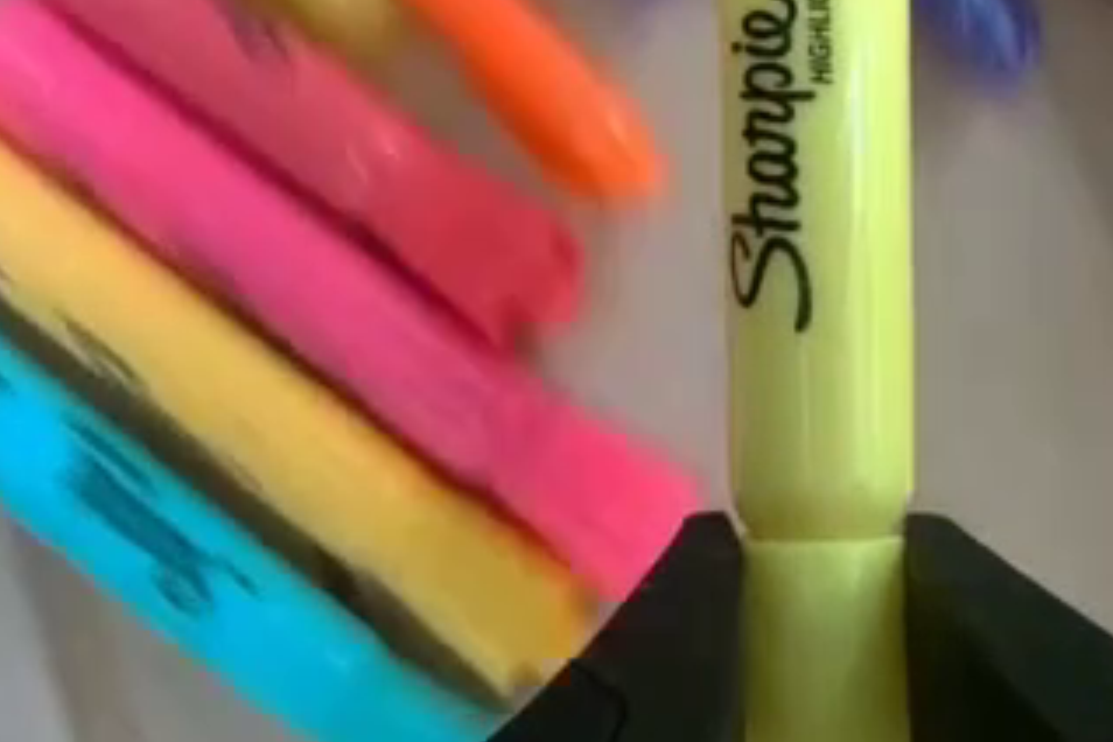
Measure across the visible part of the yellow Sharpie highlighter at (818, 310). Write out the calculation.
Real size: about 1.5 cm
Edges: (730, 312), (912, 309)
Size in the image = sqrt((912 - 730)^2 + (312 - 309)^2) = 182 px
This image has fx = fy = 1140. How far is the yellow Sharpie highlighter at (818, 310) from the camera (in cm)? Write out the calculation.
Depth = focal length * real size / size in the image = 1140 * 1.5 / 182 = 9.4 cm
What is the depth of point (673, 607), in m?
0.084
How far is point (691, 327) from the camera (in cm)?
15.7
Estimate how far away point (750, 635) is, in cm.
9.5
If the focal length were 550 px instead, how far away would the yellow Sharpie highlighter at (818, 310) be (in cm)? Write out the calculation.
Depth = focal length * real size / size in the image = 550 * 1.5 / 182 = 4.5 cm
